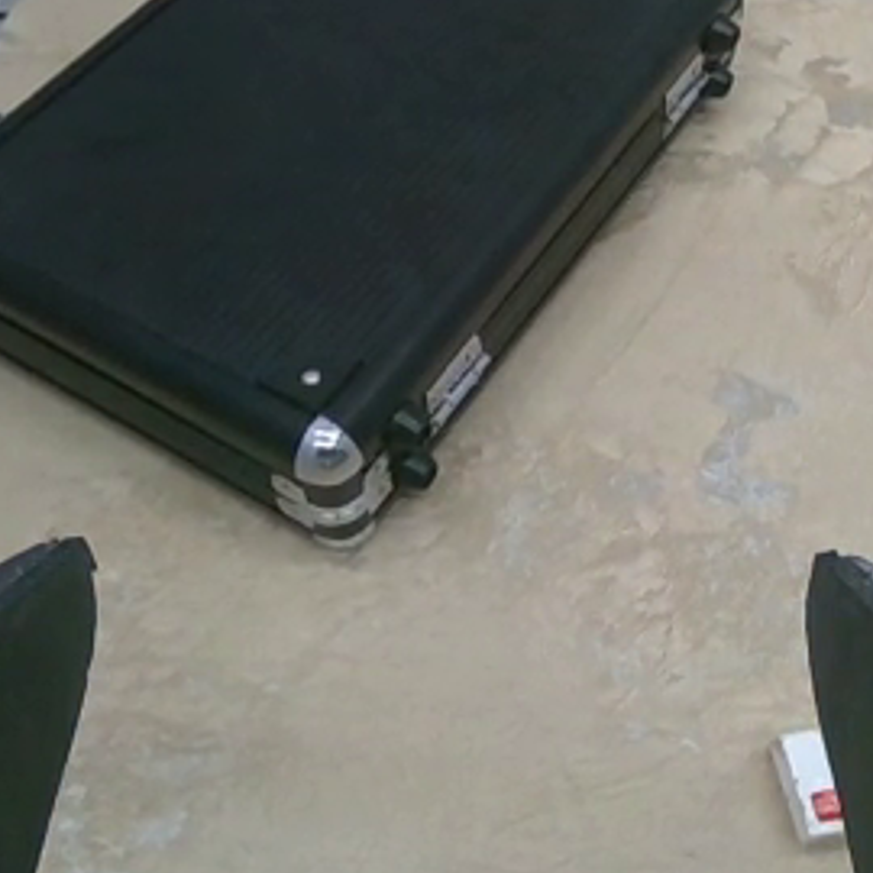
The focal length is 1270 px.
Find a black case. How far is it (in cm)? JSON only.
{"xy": [273, 227], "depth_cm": 43.4}
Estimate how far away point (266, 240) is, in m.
0.43
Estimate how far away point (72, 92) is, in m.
0.48
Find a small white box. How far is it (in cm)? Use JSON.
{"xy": [797, 764], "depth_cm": 36.4}
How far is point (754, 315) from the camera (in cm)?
48.5
